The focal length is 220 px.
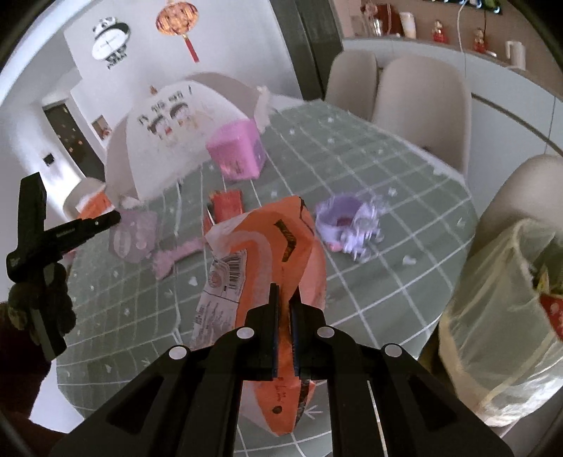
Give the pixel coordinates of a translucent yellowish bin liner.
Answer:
(499, 316)

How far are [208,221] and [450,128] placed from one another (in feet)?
2.810

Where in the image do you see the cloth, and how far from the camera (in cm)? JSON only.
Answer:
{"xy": [387, 196], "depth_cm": 26.6}

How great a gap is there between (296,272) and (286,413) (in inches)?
3.16

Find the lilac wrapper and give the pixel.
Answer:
(347,225)

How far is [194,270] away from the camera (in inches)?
11.13

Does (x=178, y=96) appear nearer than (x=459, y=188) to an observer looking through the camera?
No

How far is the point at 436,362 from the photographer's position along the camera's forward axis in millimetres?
167

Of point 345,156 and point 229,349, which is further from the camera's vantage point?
point 345,156

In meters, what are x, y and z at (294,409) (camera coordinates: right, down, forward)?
(0.007, 0.092, 0.089)

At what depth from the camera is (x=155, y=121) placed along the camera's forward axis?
44.3cm

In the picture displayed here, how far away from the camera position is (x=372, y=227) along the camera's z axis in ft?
0.633

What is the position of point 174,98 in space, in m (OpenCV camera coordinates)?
(-0.294, -0.375, 0.450)

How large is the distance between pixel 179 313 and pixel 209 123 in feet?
1.517

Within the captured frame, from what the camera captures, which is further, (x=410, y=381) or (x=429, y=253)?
(x=429, y=253)

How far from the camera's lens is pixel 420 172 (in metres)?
0.276

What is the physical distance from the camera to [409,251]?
0.210m

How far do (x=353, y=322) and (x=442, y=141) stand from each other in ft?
2.752

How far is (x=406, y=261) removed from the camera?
0.670ft

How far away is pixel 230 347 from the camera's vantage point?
7.0 centimetres
